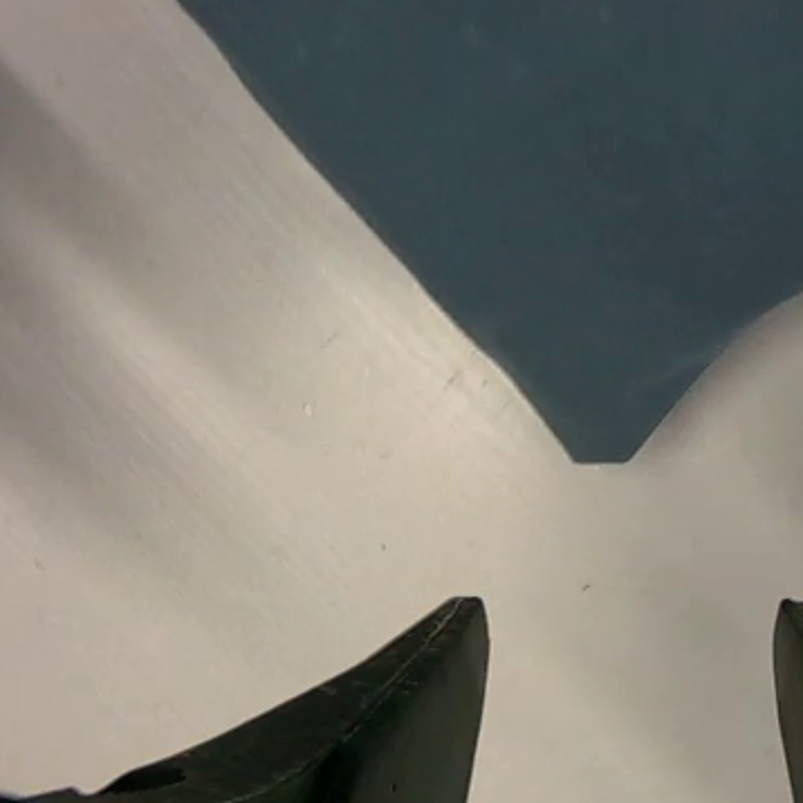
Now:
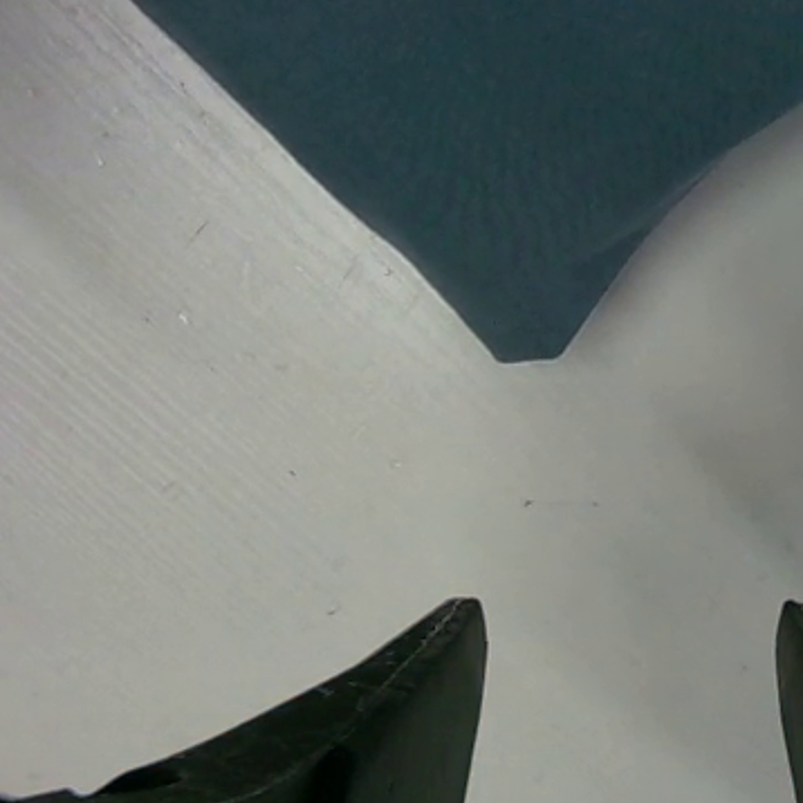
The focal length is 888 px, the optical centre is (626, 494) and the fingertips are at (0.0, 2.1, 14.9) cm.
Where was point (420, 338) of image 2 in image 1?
[506, 438]
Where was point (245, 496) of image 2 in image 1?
[339, 564]
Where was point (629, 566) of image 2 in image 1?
[671, 646]
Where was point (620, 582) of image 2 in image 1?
[661, 659]
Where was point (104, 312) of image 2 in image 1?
[242, 401]
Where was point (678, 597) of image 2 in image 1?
[713, 676]
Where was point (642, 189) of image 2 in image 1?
[706, 329]
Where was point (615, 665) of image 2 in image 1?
[651, 733]
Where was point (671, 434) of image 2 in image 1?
[717, 530]
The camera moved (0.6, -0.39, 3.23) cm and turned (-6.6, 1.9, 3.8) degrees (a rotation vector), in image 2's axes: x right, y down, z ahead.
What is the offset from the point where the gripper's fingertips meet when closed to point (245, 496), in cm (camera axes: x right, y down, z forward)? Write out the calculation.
Same point in image 1: (339, 564)
Lens distortion: small
Corrected for the turn = (339, 564) rotated by (6.6, -1.9, -3.8) degrees = (309, 482)
Parallax in x = 309 - 245 = 64 px
Pixels from centre = 309 - 626 = -317 px
Depth = (focal length * move right - pixels from centre * move ahead) / parallax = (888 * 0.6 - (-317) * 3.23) / 64 = (532.8 - (-1023.91)) / 64 = 1556.71 / 64 = 24.3 cm
Right of the camera = (x - centre x) * depth / focal length = (245 - 626) * 24.3 / 888 = -10.4 cm
Down from the camera = (y - centre y) * depth / focal length = (496 - 494) * 24.3 / 888 = 0.1 cm
From the fingertips = (right, down, depth) - fingertips = (-10.4, 0.1, 24.3) - (0.0, 2.1, 14.9) = (-10.4, -2.0, 9.4) cm
Would closing now pinch that exact spot? no
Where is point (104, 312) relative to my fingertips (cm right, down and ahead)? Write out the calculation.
Same point in image 1: (242, 401)
Lens distortion: small
Corrected for the turn = (242, 401) rotated by (6.6, -1.9, -3.8) degrees = (190, 321)
Parallax in x = 190 - 104 = 86 px
Pixels from centre = 190 - 626 = -436 px
Depth = (focal length * move right - pixels from centre * move ahead) / parallax = (888 * 0.6 - (-436) * 3.23) / 86 = (532.8 - (-1408.28)) / 86 = 1941.08 / 86 = 22.6 cm
Right of the camera ≈ -13.5 cm
Down from the camera ≈ -4.7 cm
From the fingertips = (right, down, depth) - fingertips = (-13.5, -4.7, 22.6) - (0.0, 2.1, 14.9) = (-13.5, -6.8, 7.7) cm
Would closing now pinch that exact spot? no
